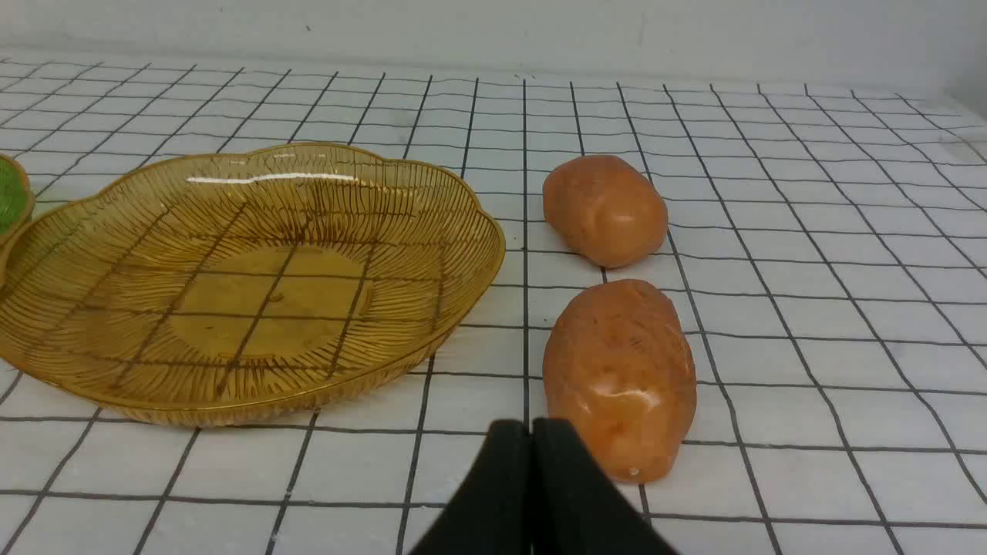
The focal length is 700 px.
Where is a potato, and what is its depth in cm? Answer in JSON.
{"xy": [618, 367], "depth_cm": 27.6}
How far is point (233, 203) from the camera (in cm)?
45.1
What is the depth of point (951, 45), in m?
0.703
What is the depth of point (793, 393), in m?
0.352
